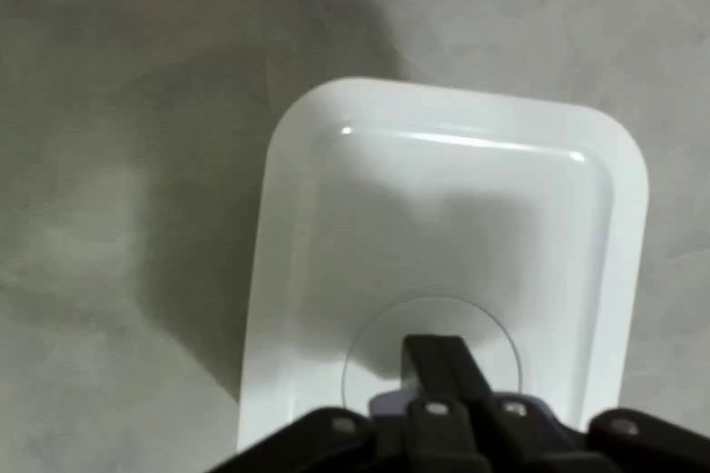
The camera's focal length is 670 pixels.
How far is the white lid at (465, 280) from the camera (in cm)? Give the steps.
Actual size ≈ 10.5 cm
Edge pixels: (252, 258), (634, 299)
Size in pixels = sqrt((634 - 252)^2 + (299 - 258)^2) = 384 px
Distance = focal length * actual size / size in pixels = 670 * 10.5 / 384 = 18.3 cm
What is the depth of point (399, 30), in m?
0.33
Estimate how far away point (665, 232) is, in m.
0.35
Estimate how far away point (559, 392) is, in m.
0.18
